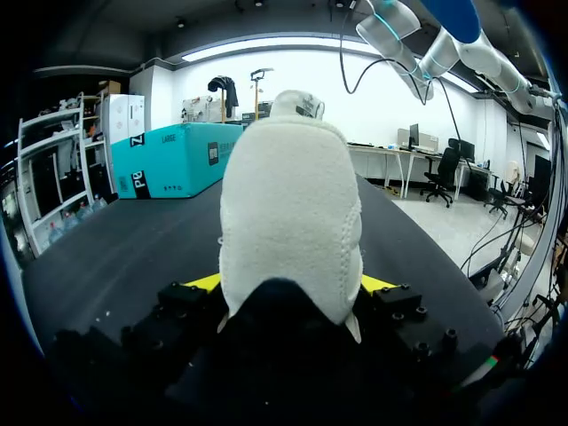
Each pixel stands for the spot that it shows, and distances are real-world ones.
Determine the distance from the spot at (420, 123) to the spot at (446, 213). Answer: 69.8in
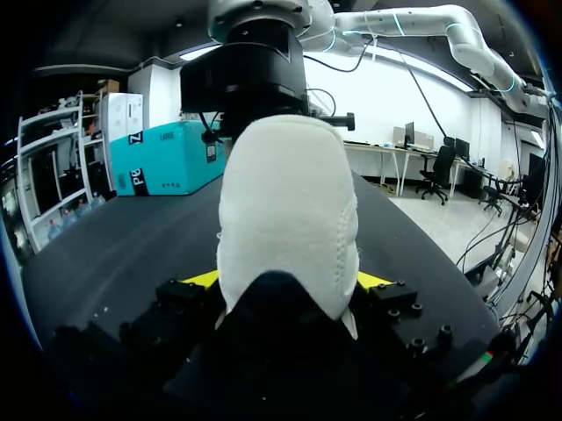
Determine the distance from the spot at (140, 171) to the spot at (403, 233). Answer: 21.0in
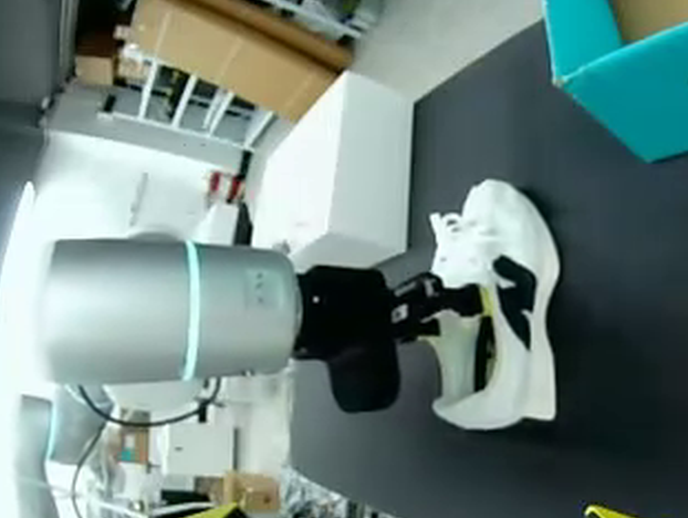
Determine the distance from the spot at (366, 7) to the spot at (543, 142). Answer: 130.9in
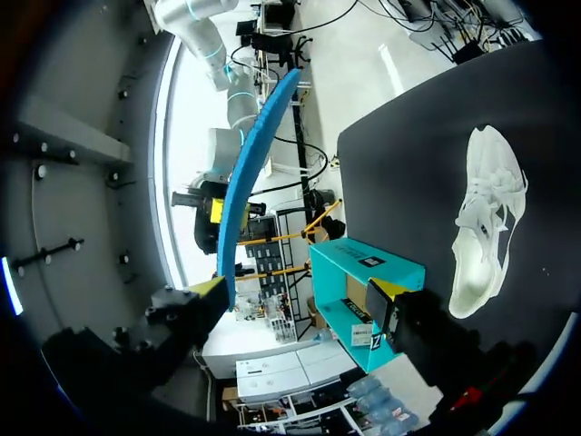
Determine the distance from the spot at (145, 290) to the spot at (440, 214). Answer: 151.1in
